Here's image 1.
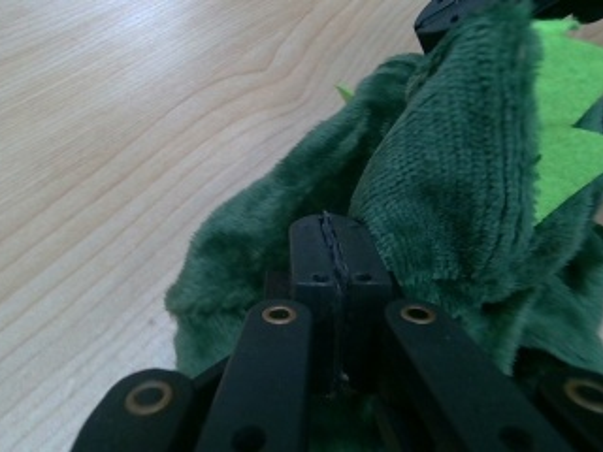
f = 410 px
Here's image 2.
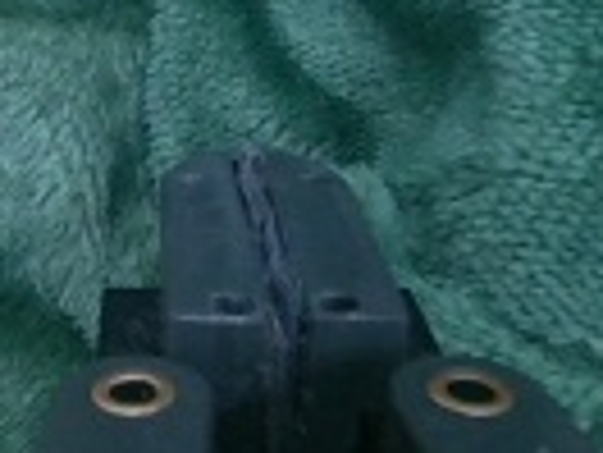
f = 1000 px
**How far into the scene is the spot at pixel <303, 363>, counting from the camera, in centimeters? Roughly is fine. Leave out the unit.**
8

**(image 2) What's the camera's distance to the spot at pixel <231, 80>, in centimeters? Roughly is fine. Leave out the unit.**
11

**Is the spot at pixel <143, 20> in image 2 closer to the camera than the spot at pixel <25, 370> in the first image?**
Yes

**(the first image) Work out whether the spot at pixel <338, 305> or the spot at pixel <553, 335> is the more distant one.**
spot at pixel <553, 335>

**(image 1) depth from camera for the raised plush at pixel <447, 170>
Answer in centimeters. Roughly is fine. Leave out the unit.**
9

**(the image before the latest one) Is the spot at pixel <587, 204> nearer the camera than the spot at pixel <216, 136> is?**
Yes

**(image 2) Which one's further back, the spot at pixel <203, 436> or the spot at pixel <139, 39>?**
spot at pixel <139, 39>

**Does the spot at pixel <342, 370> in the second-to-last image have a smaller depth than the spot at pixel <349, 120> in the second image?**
Yes

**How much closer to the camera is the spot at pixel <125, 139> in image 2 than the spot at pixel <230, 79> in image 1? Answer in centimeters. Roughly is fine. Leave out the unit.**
10

